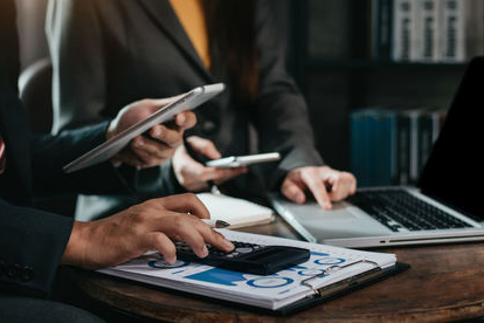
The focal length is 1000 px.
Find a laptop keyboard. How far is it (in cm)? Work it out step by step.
Location: (405, 211)
Opposite edges: (348, 198), (470, 226)
Size in pixels = √((470 − 348)² + (226 − 198)²) = 125 px
Real size ≈ 15.7 cm
Depth = focal length × real size ÷ size in pixels = 1000 × 15.7 ÷ 125 = 125.6 cm
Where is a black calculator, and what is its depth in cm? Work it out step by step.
Location: (247, 258)
Opposite edges: (177, 255), (308, 259)
Size in pixels = √((308 − 177)² + (259 − 255)²) = 131 px
Real size ≈ 13.2 cm
Depth = focal length × real size ÷ size in pixels = 1000 × 13.2 ÷ 131 = 100.8 cm
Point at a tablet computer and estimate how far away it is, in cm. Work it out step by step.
Location: (144, 126)
Opposite edges: (64, 171), (222, 83)
Size in pixels = √((222 − 64)² + (171 − 83)²) = 181 px
Real size ≈ 21.1 cm
Depth = focal length × real size ÷ size in pixels = 1000 × 21.1 ÷ 181 = 116.6 cm
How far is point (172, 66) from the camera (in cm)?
166.8
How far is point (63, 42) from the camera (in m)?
1.63
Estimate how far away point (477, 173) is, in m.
1.27
